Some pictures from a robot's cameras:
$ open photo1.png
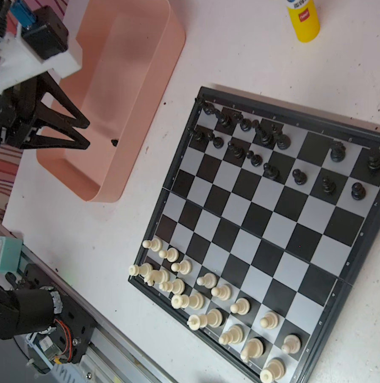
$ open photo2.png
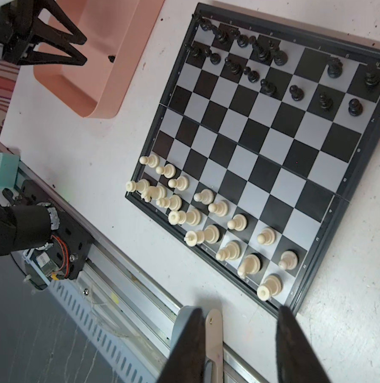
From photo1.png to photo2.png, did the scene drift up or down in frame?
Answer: Up.
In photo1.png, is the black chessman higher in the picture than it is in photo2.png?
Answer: No.
